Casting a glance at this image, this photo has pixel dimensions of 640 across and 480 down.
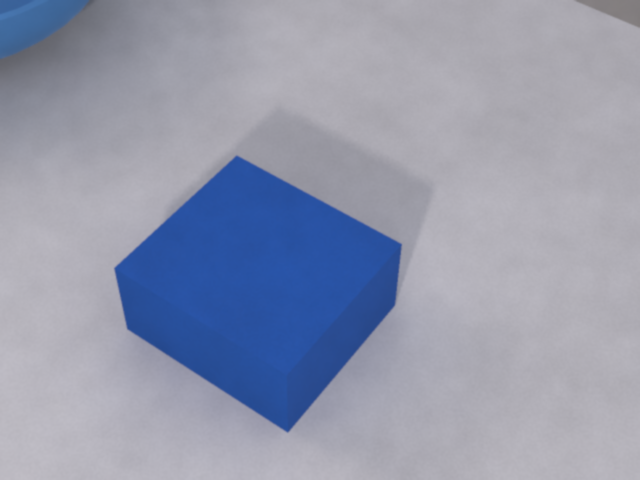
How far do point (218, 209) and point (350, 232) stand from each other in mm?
40

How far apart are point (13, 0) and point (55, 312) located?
15.4cm

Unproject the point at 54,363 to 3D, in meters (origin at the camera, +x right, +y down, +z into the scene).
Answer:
(-0.078, 0.036, 0.316)

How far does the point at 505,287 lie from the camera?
0.336 meters

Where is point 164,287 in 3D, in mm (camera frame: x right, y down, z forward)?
(-43, 13, 297)

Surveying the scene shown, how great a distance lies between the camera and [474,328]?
326 mm

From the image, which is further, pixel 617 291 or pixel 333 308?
pixel 617 291

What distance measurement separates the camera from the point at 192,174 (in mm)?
366

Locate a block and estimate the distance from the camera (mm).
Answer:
[260,289], 297 mm

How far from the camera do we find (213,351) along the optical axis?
0.974 ft

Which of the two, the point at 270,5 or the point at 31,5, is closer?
the point at 31,5

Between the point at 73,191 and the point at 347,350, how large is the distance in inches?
4.48

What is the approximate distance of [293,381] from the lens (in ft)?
0.936

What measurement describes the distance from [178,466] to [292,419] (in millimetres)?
34

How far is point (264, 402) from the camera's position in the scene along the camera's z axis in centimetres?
29.8

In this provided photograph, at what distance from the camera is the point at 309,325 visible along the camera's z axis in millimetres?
289

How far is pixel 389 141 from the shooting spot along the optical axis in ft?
1.239

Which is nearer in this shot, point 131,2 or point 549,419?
point 549,419
